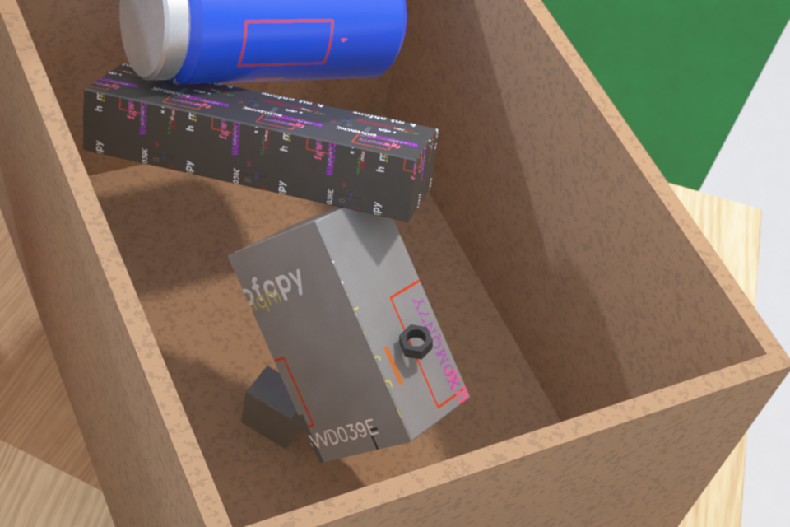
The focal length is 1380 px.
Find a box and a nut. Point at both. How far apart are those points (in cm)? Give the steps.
Box: pixel (262, 142), depth ≈ 74.3 cm
Nut: pixel (417, 333), depth ≈ 75.1 cm
Gap in the image plane ≈ 13.3 cm
Depth gap = 75.1 − 74.3 = 0.8 cm
Distance = √(gap in the image plane² + depth gap²) = √(13.3² + 0.8²) = 13.3 cm
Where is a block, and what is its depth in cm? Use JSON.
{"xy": [271, 409], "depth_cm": 82.6}
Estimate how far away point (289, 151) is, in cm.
74.1
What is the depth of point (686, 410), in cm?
66.4
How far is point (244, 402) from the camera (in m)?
0.84
